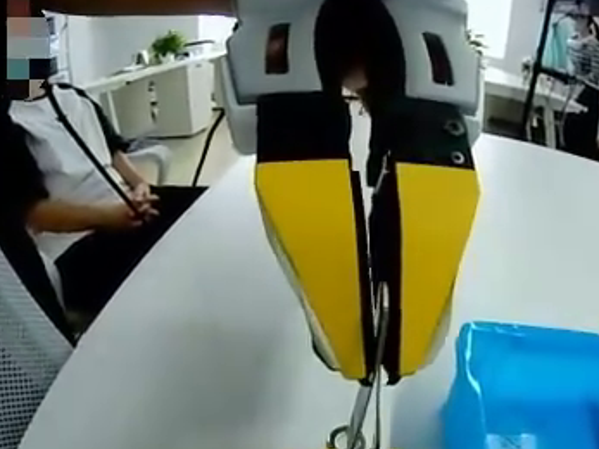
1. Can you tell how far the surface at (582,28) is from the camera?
1203 mm
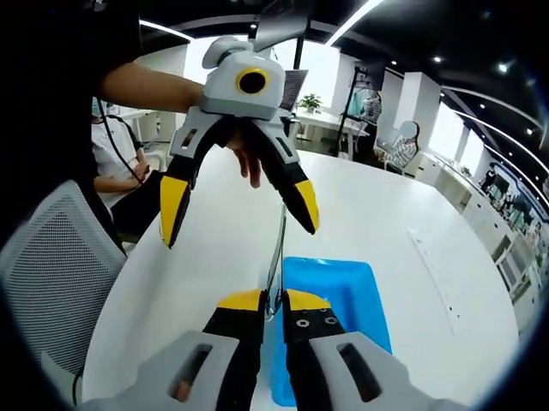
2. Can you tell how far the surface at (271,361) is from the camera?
147 mm
